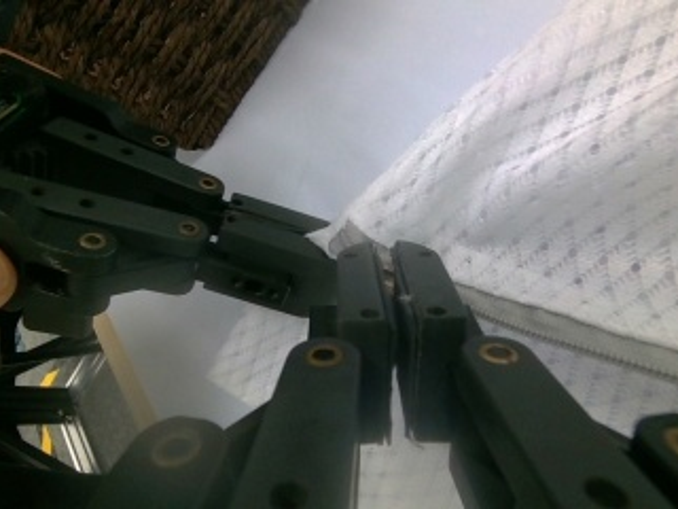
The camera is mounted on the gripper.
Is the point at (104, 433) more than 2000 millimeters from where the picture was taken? no
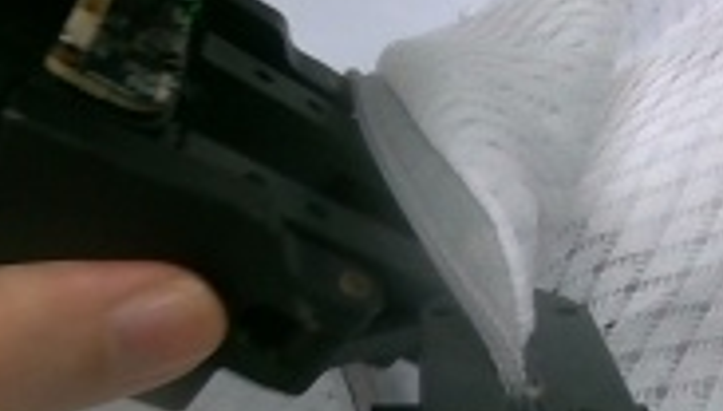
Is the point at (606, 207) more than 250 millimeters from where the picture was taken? no
